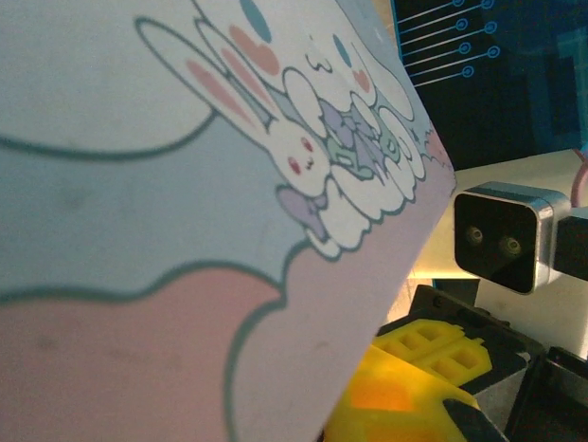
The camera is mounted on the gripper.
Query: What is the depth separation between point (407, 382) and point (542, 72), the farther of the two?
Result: 476 millimetres
